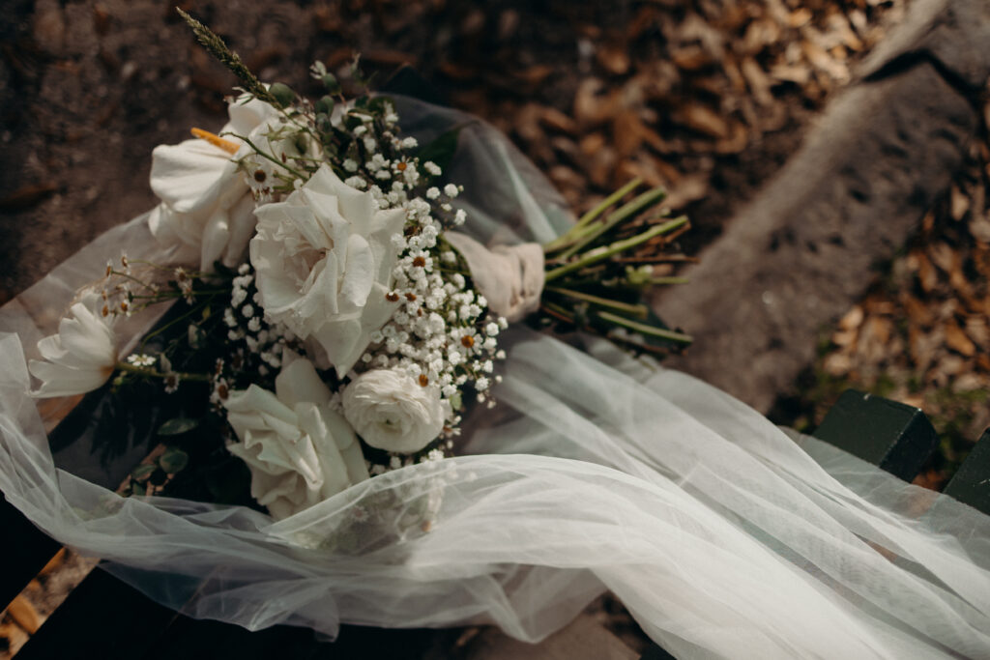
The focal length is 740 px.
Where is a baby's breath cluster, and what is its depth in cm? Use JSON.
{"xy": [435, 315], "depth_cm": 41.0}
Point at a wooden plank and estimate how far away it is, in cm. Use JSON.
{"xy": [880, 432], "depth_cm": 44.5}
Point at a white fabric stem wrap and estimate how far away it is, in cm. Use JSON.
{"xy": [504, 274], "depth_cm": 48.8}
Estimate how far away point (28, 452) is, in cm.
40.8
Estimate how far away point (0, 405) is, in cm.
41.4
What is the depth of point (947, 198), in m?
0.717
